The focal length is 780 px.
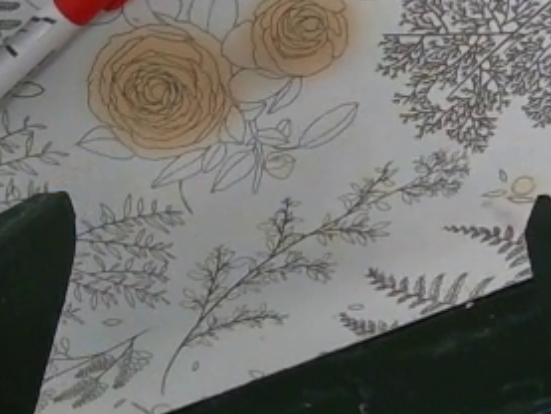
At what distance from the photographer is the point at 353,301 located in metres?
0.26

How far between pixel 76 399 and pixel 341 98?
140 millimetres

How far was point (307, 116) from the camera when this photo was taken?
0.22 m

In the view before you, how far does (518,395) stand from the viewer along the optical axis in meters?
0.30

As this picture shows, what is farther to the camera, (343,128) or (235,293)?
(235,293)

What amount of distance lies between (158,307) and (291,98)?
0.276 ft

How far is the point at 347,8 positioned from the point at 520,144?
2.83 inches

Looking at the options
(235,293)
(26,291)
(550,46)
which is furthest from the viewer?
(235,293)

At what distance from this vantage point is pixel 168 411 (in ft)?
0.93

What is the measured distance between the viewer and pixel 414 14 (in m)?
0.21

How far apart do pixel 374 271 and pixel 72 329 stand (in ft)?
0.33

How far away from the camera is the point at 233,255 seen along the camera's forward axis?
0.25 m

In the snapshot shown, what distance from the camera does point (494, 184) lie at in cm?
24.3

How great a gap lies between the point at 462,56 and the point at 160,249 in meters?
0.11

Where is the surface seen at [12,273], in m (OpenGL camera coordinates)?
(-0.042, -0.010, -0.128)

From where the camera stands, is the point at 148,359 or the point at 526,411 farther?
the point at 526,411

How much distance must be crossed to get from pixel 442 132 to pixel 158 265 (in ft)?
0.32

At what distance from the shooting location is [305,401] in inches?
11.40

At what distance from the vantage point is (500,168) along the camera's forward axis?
0.788 ft

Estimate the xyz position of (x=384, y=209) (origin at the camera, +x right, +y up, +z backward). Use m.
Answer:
(0.034, -0.001, -0.244)

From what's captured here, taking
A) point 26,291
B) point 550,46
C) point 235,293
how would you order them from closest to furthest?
1. point 26,291
2. point 550,46
3. point 235,293

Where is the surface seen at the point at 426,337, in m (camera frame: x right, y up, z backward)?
(0.053, -0.045, -0.278)
